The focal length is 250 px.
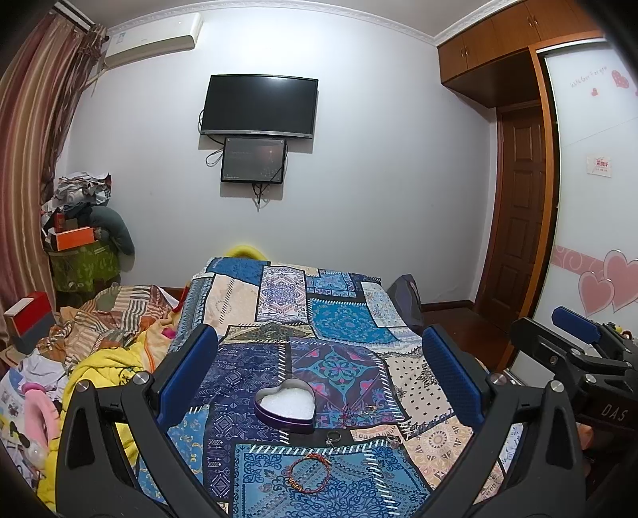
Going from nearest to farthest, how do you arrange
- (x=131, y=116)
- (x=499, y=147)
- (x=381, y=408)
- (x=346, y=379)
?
(x=381, y=408), (x=346, y=379), (x=131, y=116), (x=499, y=147)

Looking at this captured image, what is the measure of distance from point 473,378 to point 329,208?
1614mm

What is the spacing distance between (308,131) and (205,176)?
72.7cm

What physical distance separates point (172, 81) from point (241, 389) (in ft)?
6.305

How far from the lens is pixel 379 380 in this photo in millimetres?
431

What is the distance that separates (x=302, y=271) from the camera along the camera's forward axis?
1.002 meters

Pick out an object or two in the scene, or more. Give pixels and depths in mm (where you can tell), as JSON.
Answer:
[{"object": "patterned bedspread", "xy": [343, 319], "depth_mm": 801}, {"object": "purple heart-shaped tin", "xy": [285, 407], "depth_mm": 325}, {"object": "wooden door", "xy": [522, 223], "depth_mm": 1484}, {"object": "red beaded bracelet", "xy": [309, 472]}]

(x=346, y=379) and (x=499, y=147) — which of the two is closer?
(x=346, y=379)

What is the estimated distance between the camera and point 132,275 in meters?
1.455

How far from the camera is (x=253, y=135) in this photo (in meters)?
1.370

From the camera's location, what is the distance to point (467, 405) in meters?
0.065

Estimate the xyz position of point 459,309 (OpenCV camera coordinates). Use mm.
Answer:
(1351, 506, 2067)

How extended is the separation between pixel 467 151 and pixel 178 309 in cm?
233.3

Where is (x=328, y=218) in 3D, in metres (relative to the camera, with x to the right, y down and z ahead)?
(0.055, -0.264, 1.654)

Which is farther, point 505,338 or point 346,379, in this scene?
point 505,338

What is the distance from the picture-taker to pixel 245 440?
261mm

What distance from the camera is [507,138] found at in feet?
5.067

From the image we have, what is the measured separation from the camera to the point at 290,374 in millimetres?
423
